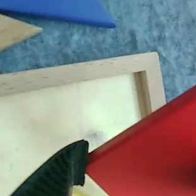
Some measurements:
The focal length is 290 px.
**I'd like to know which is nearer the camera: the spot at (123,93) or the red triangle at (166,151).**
The red triangle at (166,151), I think.

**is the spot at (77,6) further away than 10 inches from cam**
No.

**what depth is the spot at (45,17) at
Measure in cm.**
Estimated at 14.1 centimeters.

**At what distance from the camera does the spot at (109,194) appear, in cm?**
That's 11.2 centimeters.

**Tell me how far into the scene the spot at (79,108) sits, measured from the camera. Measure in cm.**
Roughly 15.0 centimeters from the viewpoint.

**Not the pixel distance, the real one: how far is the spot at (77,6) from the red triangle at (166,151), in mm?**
Just about 84 millimeters.

